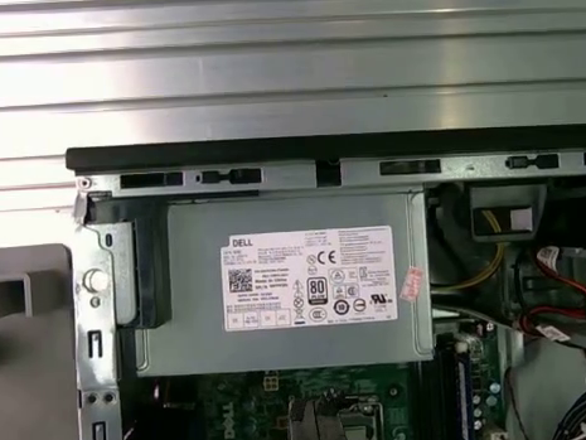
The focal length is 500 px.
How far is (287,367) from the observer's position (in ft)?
0.731

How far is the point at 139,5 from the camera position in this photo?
0.383 m

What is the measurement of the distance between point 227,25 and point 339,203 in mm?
225

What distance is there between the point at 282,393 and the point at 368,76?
24.8 cm

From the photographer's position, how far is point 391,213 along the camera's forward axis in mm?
227

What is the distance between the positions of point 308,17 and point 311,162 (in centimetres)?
21.6

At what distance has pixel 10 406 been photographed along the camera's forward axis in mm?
361

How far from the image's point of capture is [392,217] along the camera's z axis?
0.743 ft

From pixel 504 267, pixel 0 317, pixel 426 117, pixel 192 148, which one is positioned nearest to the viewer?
pixel 192 148

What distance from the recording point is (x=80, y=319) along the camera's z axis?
0.206m

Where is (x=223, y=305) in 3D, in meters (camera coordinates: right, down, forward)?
(-0.031, 0.038, 0.222)

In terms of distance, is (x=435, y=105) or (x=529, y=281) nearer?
(x=529, y=281)

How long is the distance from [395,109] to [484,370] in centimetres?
20.6

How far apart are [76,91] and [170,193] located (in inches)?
8.62

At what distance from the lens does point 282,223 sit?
224mm

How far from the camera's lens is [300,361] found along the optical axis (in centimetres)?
22.3

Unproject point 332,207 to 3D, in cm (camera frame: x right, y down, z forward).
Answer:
(1.7, -0.6, 22.5)

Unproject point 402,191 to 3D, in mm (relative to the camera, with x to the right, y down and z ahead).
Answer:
(49, -13, 227)

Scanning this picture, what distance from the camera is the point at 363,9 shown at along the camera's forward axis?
390 mm

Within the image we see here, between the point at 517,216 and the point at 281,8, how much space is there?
0.250 m

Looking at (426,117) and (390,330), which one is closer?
(390,330)

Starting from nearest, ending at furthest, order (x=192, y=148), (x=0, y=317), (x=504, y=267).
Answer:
(x=192, y=148) < (x=0, y=317) < (x=504, y=267)

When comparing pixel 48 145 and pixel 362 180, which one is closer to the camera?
pixel 362 180
